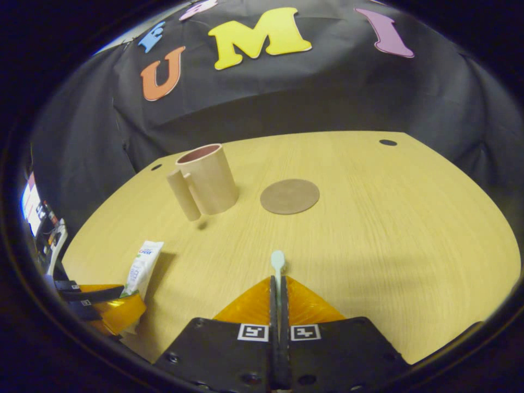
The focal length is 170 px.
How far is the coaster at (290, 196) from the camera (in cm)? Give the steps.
Real size ~ 9.0 cm
Edges: (260, 197), (319, 197)
Size in the image = 319 - 260 = 59 px
Depth = focal length * real size / size in the image = 170 * 9.0 / 59 = 25.9 cm
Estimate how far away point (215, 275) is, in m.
0.16
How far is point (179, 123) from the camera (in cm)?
57.2
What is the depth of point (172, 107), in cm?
52.5
